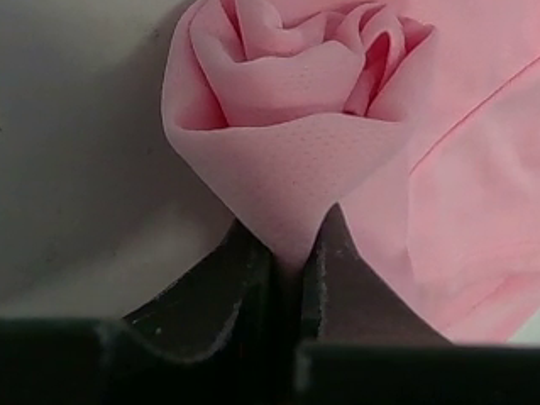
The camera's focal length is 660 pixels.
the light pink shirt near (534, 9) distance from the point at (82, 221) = 15.4 cm
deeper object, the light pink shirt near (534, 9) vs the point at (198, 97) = The light pink shirt near (534, 9)
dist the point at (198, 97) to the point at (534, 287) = 23.5 cm
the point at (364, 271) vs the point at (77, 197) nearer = The point at (364, 271)
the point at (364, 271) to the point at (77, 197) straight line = 7.5 cm
